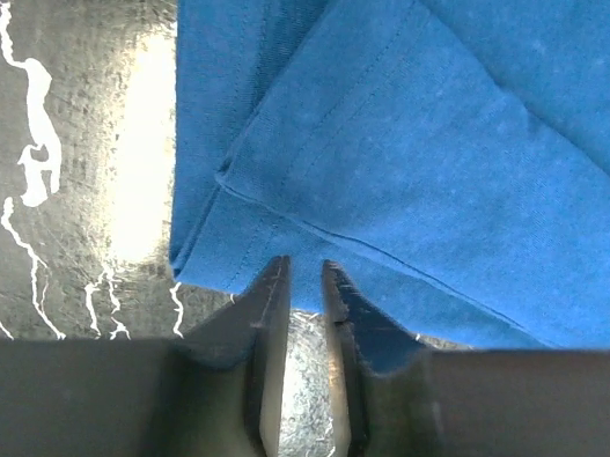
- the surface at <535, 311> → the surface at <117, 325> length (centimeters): 17.4
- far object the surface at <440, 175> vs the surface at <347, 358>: surface at <440, 175>
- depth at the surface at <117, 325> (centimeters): 19.1
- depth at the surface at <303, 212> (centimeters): 15.8
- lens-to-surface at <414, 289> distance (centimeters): 18.7
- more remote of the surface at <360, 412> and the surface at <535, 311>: surface at <535, 311>
